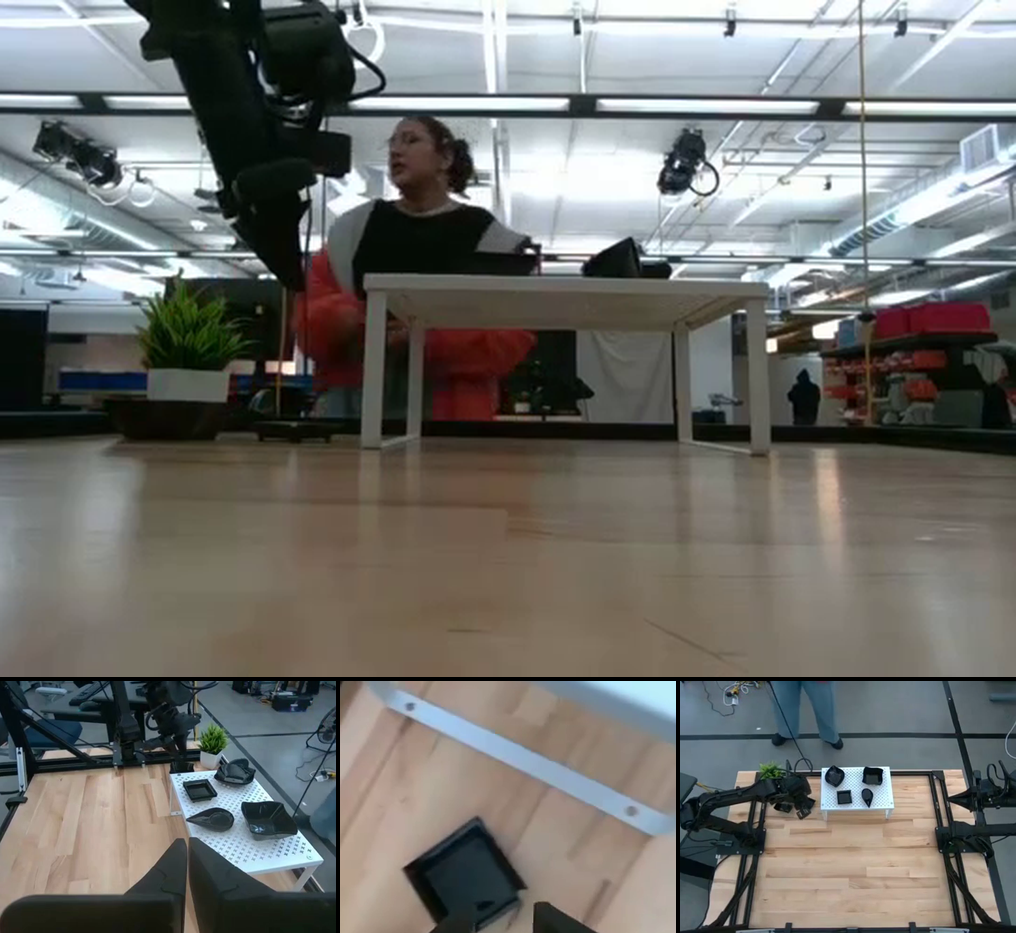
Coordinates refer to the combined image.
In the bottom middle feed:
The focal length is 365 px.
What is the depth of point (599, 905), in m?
0.22
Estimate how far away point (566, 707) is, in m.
0.24
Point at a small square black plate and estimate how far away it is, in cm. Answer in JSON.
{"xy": [465, 878], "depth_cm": 24.2}
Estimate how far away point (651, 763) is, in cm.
22.4
